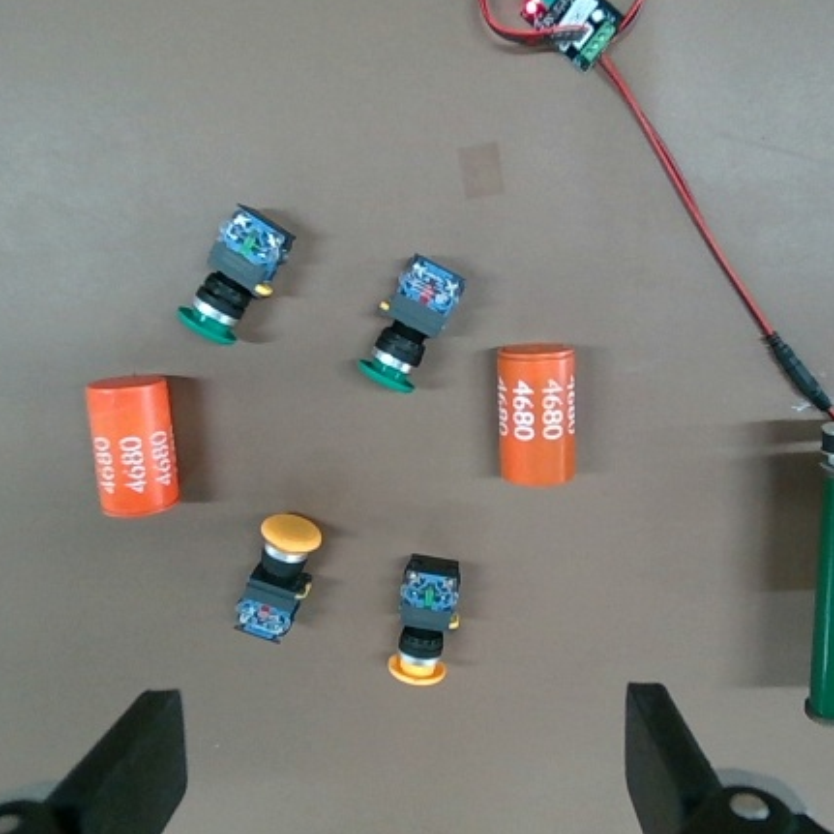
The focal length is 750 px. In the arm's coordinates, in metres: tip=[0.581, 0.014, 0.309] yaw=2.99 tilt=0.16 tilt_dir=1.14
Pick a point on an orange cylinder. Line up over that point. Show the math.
Orange cylinder: at (130, 407)
Going straight down, the gripper lands at: (462, 395)
Gap right in the image ≈ -0.196 m
Gap up in the image ≈ 0.003 m
Image right, in the arm's axes = (cos(yaw), sin(yaw)) = (cos(2.99), sin(2.99)) = (-0.989, 0.151)
Image up, in the arm's axes = (-sin(yaw), cos(yaw)) = (-0.151, -0.989)
Move = gap right × image right + gap up × image up = -0.196 × (-0.989, 0.151) + 0.003 × (-0.151, -0.989) = (0.193, -0.033) m
Goal = tip + move = (0.581, 0.014) + (0.193, -0.033) = (0.774, -0.019) m
Distance to move = √(0.193² + (-0.033)²) = 0.196 m
Already lined up (within 0.02 m)? 0.196 ≥ 0.02, so no
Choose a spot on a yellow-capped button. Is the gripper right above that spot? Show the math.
Yellow-capped button: at (289, 533)
Going straight down, the gripper lands at: (462, 395)
Gap right in the image ≈ -0.111 m
Gap up in the image ≈ -0.083 m
Image right, in the arm's axes = (cos(yaw), sin(yaw)) = (cos(2.99), sin(2.99)) = (-0.989, 0.151)
Image up, in the arm's axes = (-sin(yaw), cos(yaw)) = (-0.151, -0.989)
Move = gap right × image right + gap up × image up = -0.111 × (-0.989, 0.151) + (-0.083) × (-0.151, -0.989) = (0.122, 0.065) m
Goal = tip + move = (0.581, 0.014) + (0.122, 0.065) = (0.703, 0.079) m
Distance to move = √(0.122² + 0.065²) = 0.138 m
Lined up (within 0.02 m)? 0.138 ≥ 0.02, so no
